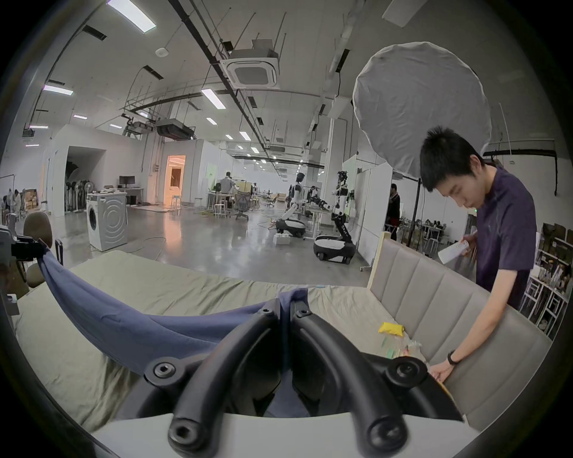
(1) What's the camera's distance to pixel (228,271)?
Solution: It's roughly 205 centimetres from the lens.
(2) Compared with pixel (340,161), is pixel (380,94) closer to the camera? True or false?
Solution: True.
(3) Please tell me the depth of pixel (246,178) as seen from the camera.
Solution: Roughly 704 centimetres from the viewpoint.
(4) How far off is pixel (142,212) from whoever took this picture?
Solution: The depth is 449 centimetres.
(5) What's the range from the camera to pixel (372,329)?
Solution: 61 centimetres.
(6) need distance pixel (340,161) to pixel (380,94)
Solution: Around 540 centimetres, point to point.
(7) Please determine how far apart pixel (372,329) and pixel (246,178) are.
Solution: They're about 727 centimetres apart.
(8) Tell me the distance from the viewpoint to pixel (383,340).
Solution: Estimated at 54 centimetres.
